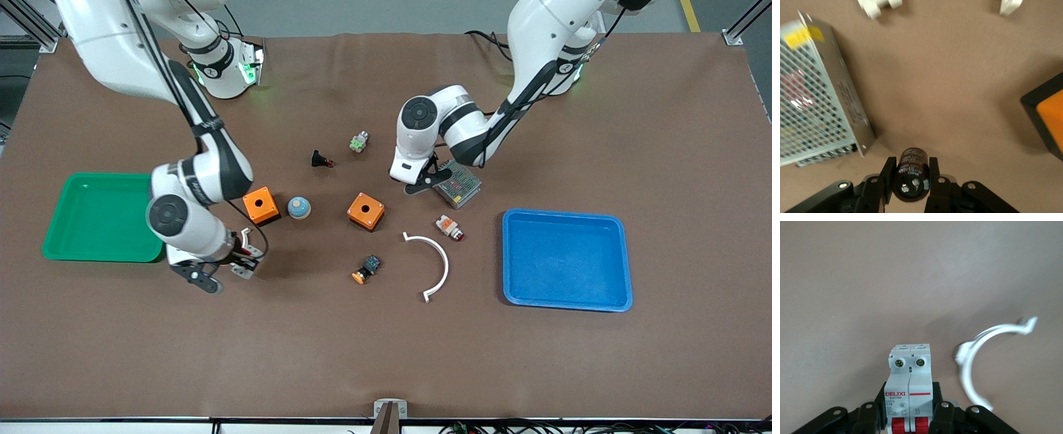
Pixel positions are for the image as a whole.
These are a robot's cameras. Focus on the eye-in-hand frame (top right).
I'm curious how wide the capacitor at pixel (x=910, y=172) is. Roughly is fine.
Answer: Approximately 25 millimeters
How far away from the viewer does the capacitor at pixel (x=910, y=172) sit? Roughly is fine.
Answer: Approximately 126 millimeters
Tell me the actual length of the capacitor at pixel (x=910, y=172). Roughly is fine.
Answer: Approximately 43 millimeters
